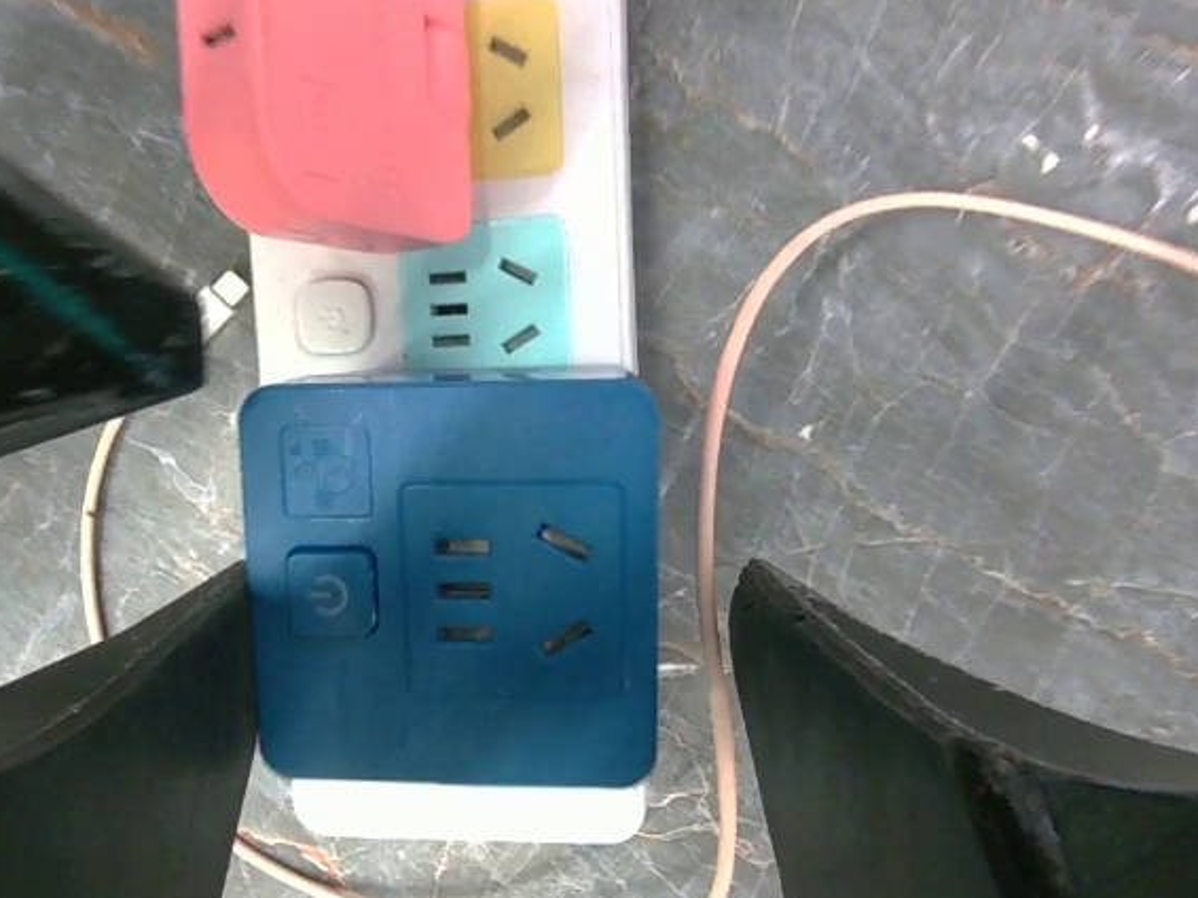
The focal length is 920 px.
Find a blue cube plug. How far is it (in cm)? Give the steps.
Location: (449, 488)
Endpoints: (248, 579), (657, 579)
Size in the image = 657 - 248 = 409 px
Actual size ~ 5.8 cm
Depth = focal length * actual size / size in the image = 920 * 5.8 / 409 = 13.0 cm
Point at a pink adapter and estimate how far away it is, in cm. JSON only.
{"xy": [318, 43], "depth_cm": 13.5}
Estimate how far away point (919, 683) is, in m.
0.093
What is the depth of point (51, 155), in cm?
22.4
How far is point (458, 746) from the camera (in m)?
0.132
